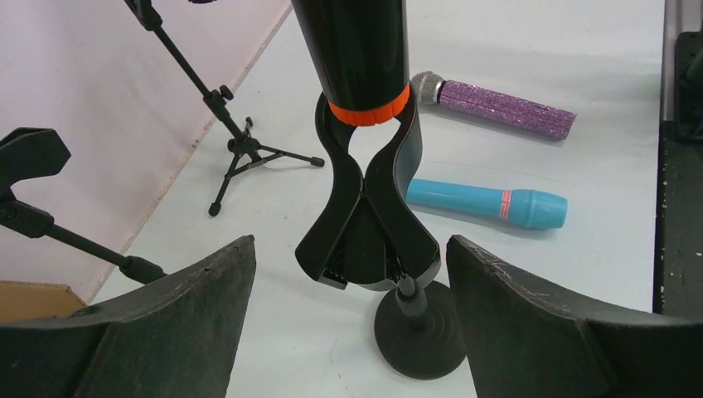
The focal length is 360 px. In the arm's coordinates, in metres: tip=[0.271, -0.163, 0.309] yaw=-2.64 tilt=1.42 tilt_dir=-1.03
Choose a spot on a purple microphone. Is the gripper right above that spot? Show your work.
Purple microphone: at (467, 99)
Going straight down, the gripper lands at: (350, 245)
Error right in the image ≈ 0.103 m
Error up in the image ≈ 0.337 m
Image right, in the arm's axes = (cos(yaw), sin(yaw)) = (cos(-2.64), sin(-2.64)) = (-0.877, -0.481)
Image up, in the arm's axes = (-sin(yaw), cos(yaw)) = (0.481, -0.877)
Move = error right × image right + error up × image up = 0.103 × (-0.877, -0.481) + 0.337 × (0.481, -0.877) = (0.072, -0.345) m
Target = tip + move = (0.271, -0.163) + (0.072, -0.345) = (0.343, -0.508) m
Length of the move = √(0.072² + (-0.345)²) = 0.352 m
Lined up (within 0.02 m)? 0.352 ≥ 0.02, so no
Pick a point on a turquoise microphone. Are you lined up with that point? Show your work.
Turquoise microphone: at (533, 209)
Going straight down, the gripper lands at: (350, 245)
Error right in the image ≈ 0.144 m
Error up in the image ≈ 0.140 m
Image right, in the arm's axes = (cos(yaw), sin(yaw)) = (cos(-2.64), sin(-2.64)) = (-0.877, -0.481)
Image up, in the arm's axes = (-sin(yaw), cos(yaw)) = (0.481, -0.877)
Move = error right × image right + error up × image up = 0.144 × (-0.877, -0.481) + 0.140 × (0.481, -0.877) = (-0.059, -0.192) m
Target = tip + move = (0.271, -0.163) + (-0.059, -0.192) = (0.212, -0.355) m
Length of the move = √((-0.059)² + (-0.192)²) = 0.201 m
Lined up (within 0.02 m)? 0.201 ≥ 0.02, so no
